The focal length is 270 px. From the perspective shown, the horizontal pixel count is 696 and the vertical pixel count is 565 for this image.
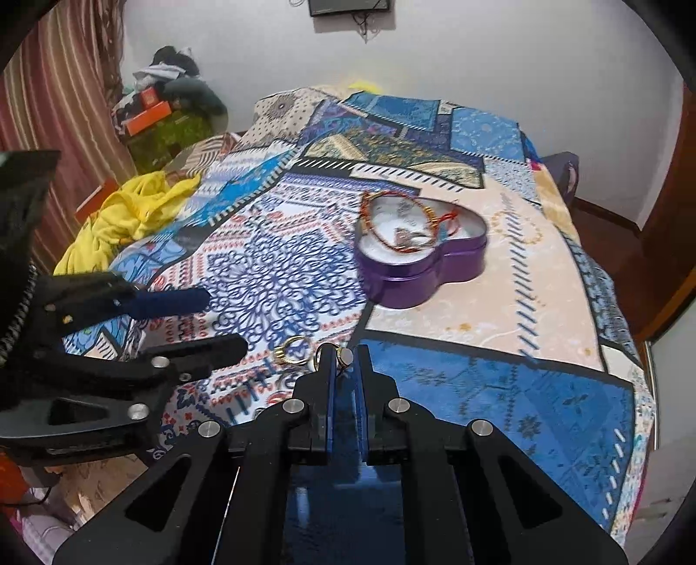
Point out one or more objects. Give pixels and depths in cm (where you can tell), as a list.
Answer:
- pale stone (343, 357)
- purple heart-shaped tin (424, 260): 15.1 cm

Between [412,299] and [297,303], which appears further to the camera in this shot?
[297,303]

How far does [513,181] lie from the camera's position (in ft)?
1.485

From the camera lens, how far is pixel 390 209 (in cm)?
21.2

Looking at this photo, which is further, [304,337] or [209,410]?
[304,337]

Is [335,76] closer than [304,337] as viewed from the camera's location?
No

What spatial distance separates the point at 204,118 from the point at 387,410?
6.345ft

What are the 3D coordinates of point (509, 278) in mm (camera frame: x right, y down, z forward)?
(125, -7, 168)

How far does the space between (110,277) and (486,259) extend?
0.879ft

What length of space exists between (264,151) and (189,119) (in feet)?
4.184

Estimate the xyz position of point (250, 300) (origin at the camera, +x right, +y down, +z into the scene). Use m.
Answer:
(-0.066, 0.009, 0.193)

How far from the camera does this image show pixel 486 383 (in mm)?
118

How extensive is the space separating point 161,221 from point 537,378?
0.658 meters

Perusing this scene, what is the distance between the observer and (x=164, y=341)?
14.9 cm

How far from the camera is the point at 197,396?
13.8 centimetres

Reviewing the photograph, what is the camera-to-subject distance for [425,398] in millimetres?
122

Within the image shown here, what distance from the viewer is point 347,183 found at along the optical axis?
295mm

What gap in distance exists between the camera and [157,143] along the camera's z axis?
3.780 ft
